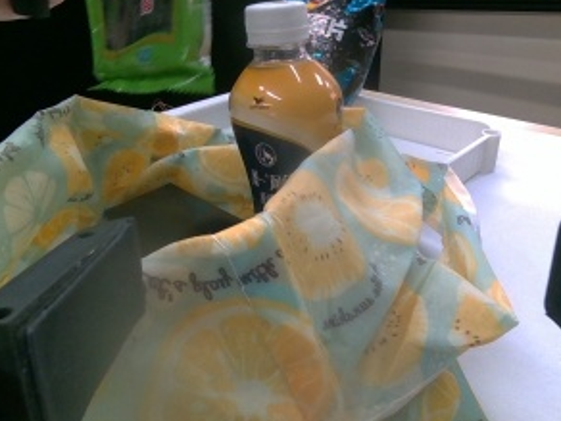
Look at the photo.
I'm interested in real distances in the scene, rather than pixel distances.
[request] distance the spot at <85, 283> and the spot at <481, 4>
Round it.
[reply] 52 in
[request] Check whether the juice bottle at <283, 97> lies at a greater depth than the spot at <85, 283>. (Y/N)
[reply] Y
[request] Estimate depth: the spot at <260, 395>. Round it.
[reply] 5 in
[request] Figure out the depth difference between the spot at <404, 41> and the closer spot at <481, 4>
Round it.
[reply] 23 in
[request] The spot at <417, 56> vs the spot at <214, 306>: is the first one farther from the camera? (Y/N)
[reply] Y
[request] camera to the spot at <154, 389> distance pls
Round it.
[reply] 5 in
